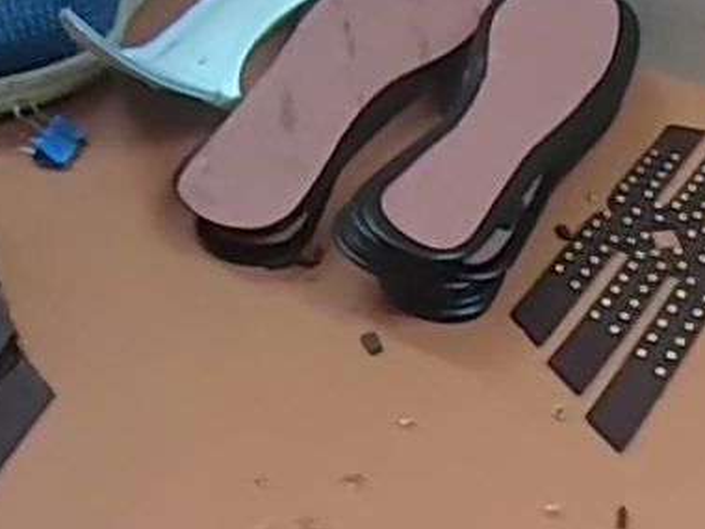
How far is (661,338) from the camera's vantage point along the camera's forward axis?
44.1 centimetres

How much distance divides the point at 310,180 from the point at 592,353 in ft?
0.457

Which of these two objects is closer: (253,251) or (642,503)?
(642,503)

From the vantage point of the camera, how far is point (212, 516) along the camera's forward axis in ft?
1.242

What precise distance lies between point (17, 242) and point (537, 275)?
22.0cm

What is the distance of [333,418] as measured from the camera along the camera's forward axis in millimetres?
411

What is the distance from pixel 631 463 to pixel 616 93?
193mm

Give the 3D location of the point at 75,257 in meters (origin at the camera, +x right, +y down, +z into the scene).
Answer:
(-0.116, -0.003, 0.458)

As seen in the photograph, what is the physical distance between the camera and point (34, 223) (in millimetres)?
469

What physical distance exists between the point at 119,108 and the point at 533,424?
0.258 meters

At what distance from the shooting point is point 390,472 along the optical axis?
397 millimetres

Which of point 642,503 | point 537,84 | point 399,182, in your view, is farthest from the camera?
point 537,84

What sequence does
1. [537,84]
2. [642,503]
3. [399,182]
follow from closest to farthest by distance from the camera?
1. [642,503]
2. [399,182]
3. [537,84]

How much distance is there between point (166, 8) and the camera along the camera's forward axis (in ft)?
1.961

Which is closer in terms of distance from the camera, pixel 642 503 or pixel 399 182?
pixel 642 503

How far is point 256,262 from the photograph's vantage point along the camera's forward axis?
0.461 metres

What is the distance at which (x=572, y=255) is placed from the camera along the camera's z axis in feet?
1.537

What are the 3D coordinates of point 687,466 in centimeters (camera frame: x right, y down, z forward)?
(12.6, 7.6, 40.3)

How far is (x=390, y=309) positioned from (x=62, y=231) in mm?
146

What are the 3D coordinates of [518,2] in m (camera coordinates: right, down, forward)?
(0.082, -0.129, 0.522)

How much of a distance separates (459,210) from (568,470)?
0.352 ft

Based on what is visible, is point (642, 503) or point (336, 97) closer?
point (642, 503)

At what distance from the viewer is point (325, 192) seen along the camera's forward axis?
0.484 m
